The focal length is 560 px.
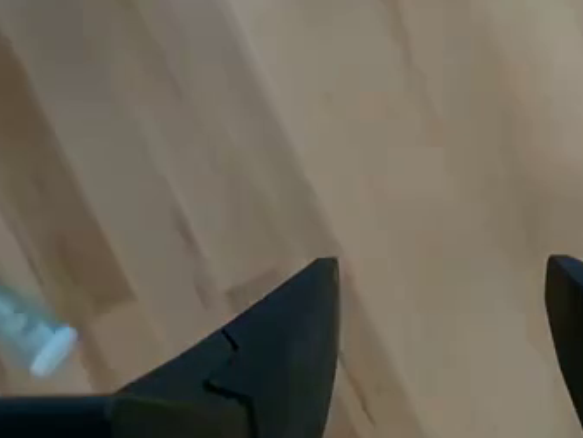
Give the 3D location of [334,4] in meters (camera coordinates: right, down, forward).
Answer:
(0.015, -0.073, 0.188)

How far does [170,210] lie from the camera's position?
13.45 inches

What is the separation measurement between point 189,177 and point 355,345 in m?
0.140

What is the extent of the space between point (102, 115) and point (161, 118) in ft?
0.104

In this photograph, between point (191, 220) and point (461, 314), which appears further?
point (191, 220)

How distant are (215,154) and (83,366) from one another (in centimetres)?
14.0

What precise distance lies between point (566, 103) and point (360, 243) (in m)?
0.091

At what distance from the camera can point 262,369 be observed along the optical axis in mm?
67

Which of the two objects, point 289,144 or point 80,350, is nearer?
point 289,144

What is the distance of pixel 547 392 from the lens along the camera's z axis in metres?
0.197

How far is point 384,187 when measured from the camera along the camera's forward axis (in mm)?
192

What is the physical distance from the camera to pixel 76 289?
0.346m

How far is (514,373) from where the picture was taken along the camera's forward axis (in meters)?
0.196

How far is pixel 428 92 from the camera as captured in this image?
18.9 centimetres

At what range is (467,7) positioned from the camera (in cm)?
18.7

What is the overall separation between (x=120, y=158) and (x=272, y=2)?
180 mm

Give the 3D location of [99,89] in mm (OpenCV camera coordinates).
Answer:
(-106, -74, 337)

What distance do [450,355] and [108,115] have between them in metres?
0.238

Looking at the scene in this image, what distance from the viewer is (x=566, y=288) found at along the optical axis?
89mm

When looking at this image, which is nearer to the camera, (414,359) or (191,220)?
(414,359)

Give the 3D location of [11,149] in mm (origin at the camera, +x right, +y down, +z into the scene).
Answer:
(-151, -39, 341)
